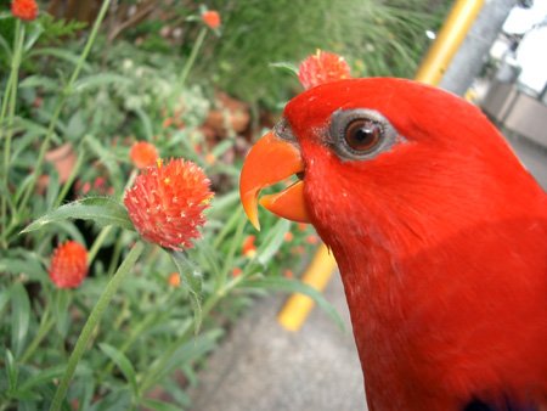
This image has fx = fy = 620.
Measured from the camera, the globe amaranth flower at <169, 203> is 6in away.
